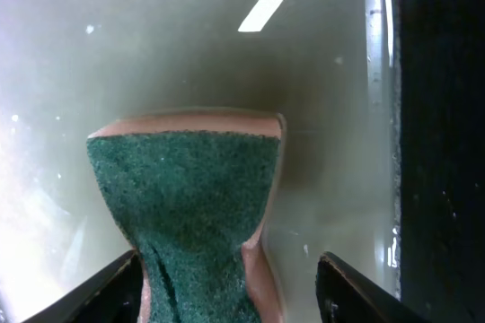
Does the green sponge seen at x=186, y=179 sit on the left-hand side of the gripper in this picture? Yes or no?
Yes.

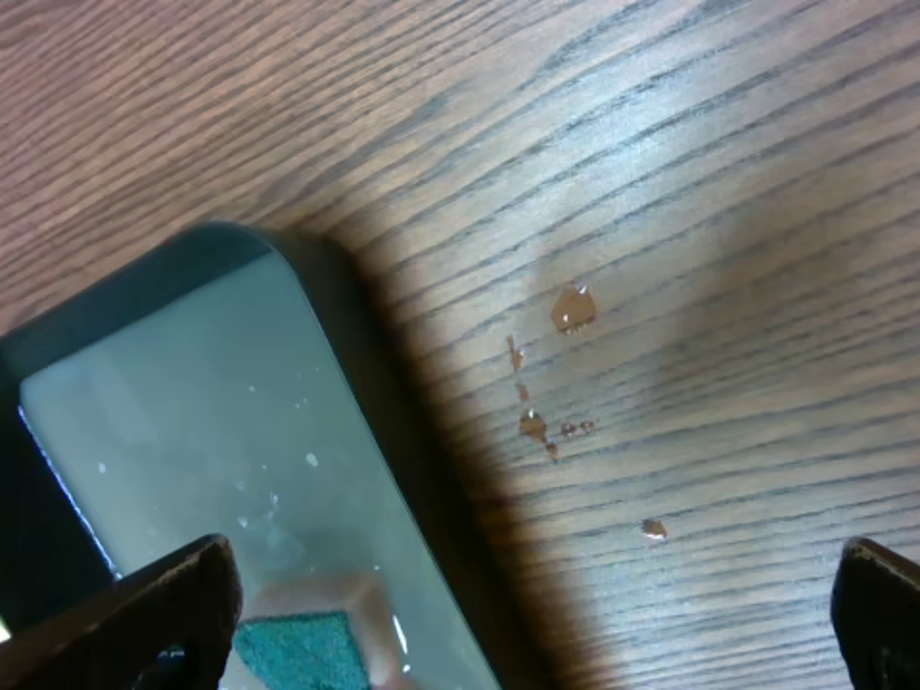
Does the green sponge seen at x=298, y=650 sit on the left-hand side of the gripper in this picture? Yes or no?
Yes.

